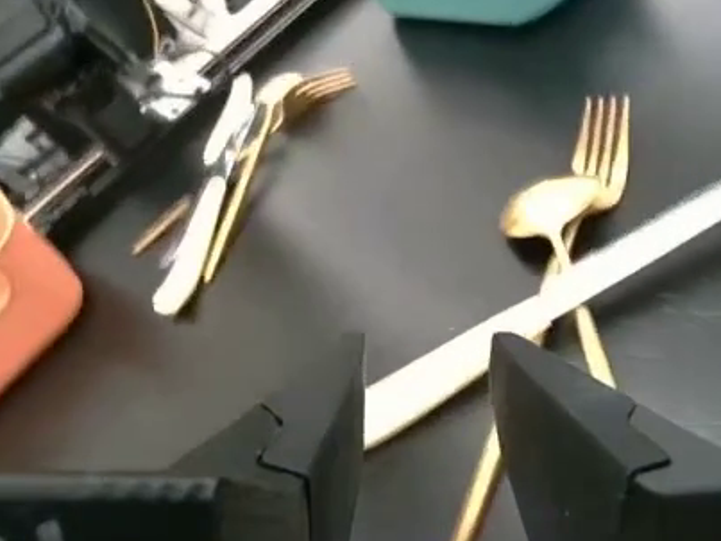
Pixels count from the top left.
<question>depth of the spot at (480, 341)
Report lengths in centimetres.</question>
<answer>21.2cm.</answer>
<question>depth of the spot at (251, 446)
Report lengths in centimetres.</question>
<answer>6.5cm.</answer>
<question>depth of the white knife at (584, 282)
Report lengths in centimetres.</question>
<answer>22.8cm.</answer>
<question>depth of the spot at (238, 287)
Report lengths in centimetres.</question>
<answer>36.2cm.</answer>
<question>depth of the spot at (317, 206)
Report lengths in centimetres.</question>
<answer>37.3cm.</answer>
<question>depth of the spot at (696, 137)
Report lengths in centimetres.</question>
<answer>26.2cm.</answer>
